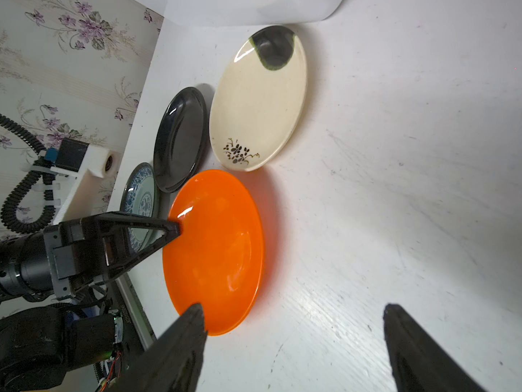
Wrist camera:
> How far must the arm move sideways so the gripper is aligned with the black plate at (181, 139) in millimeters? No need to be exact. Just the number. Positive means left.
167
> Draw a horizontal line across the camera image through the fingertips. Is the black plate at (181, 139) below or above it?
above
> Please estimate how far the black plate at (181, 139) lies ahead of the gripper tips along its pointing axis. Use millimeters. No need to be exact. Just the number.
302
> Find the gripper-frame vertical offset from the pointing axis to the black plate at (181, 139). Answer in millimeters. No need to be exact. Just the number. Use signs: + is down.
32
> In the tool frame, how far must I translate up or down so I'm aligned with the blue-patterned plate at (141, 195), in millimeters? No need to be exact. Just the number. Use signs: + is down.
139
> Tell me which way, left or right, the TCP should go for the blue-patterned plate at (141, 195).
left
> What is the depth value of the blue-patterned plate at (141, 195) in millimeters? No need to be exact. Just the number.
443
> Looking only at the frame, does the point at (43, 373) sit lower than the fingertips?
yes
